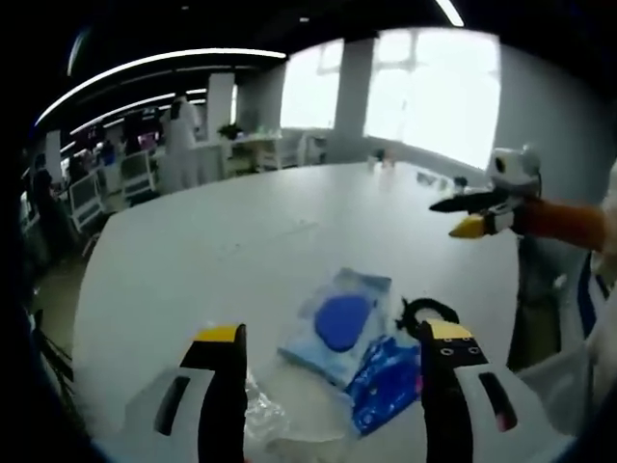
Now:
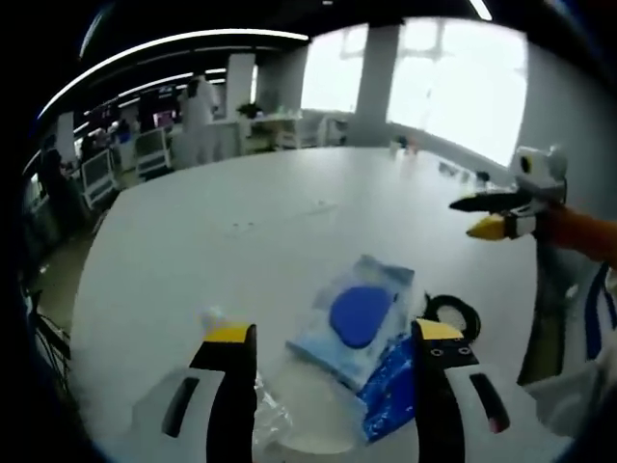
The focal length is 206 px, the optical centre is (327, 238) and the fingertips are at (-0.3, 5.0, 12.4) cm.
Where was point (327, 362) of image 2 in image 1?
[315, 363]
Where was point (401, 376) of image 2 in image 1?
[384, 373]
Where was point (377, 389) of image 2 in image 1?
[361, 385]
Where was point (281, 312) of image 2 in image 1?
[270, 322]
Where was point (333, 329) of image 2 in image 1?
[318, 335]
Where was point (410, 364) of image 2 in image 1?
[392, 361]
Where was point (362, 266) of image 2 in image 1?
[341, 278]
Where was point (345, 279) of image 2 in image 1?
[326, 290]
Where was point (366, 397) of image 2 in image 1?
[352, 393]
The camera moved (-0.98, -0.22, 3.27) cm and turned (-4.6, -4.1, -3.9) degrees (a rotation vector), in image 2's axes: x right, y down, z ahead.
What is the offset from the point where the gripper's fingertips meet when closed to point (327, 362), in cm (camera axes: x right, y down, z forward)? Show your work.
Match in image 1: (315, 363)
Lens distortion: too large to triangulate
Estimated depth ≈ 19.9 cm
Right of the camera ≈ 0.0 cm
Down from the camera ≈ 13.8 cm
Offset = (right, down, depth) - fingertips = (0.0, 13.8, 19.9) - (-0.3, 5.0, 12.4) = (0.3, 8.8, 7.5) cm
Is that point where the fingertips would close? no
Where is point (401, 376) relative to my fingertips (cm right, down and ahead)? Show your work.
Match in image 1: (384, 373)
Lens distortion: too large to triangulate
Estimated depth ≈ 18.5 cm
Right of the camera ≈ 8.4 cm
Down from the camera ≈ 15.9 cm
Offset = (right, down, depth) - fingertips = (8.4, 15.9, 18.5) - (-0.3, 5.0, 12.4) = (8.7, 10.9, 6.1) cm
Is that point where the fingertips would close? no
